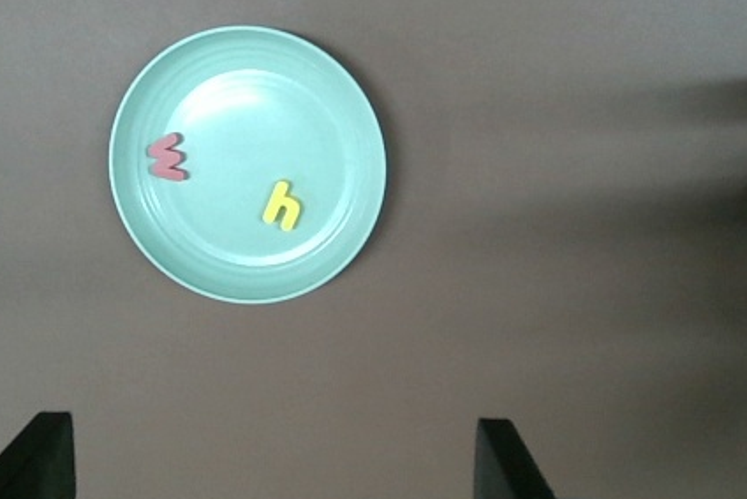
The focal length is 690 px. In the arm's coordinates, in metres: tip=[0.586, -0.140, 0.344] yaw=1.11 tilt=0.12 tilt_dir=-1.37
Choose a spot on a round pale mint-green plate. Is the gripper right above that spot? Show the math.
Round pale mint-green plate: pixel (249, 108)
Where the gripper would land: (348, 205)
Offset right in the picture ≈ -0.071 m
Offset up in the picture ≈ 0.071 m
Picture right, in the arm's axes = (cos(yaw), sin(yaw)) = (cos(1.11), sin(1.11)) = (0.445, 0.896)
Picture up, in the arm's axes = (-sin(yaw), cos(yaw)) = (-0.896, 0.445)
Move = offset right · picture right + offset up · picture up = -0.071 · (0.445, 0.896) + 0.071 · (-0.896, 0.445) = (-0.095, -0.032) m
New position = tip + move = (0.586, -0.140) + (-0.095, -0.032) = (0.491, -0.172) m
Distance to move = √((-0.095)² + (-0.032)²) = 0.100 m
Lined up (within 0.02 m)? 0.100 ≥ 0.02, so no
